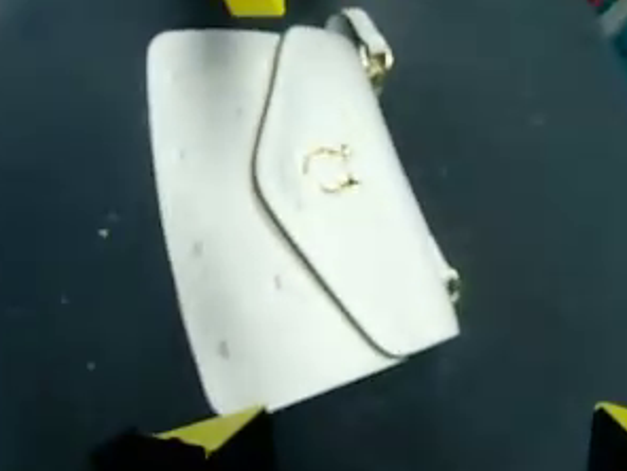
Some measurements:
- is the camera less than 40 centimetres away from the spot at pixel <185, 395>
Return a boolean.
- True
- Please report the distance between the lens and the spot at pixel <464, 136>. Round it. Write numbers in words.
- Thirty-two centimetres.
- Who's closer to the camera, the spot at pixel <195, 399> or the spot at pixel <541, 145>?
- The spot at pixel <195, 399>.
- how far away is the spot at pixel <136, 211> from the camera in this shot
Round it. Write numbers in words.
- Twenty-five centimetres.
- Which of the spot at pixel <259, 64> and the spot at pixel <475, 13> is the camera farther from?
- The spot at pixel <475, 13>.
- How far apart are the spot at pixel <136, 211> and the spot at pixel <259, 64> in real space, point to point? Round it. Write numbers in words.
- Eleven centimetres.
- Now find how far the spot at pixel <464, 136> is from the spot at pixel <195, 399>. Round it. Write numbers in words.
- Twenty-six centimetres.
